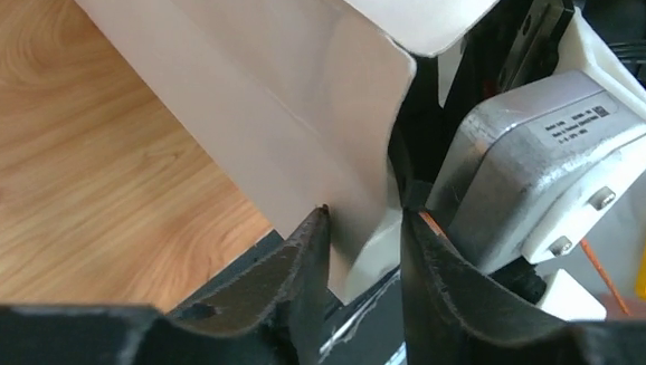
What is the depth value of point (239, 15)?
About 5.1 in from the camera.
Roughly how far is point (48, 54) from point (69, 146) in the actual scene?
I get 2.1 in.
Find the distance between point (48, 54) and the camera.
I'd say 11.1 in.
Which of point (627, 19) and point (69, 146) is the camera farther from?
That's point (69, 146).
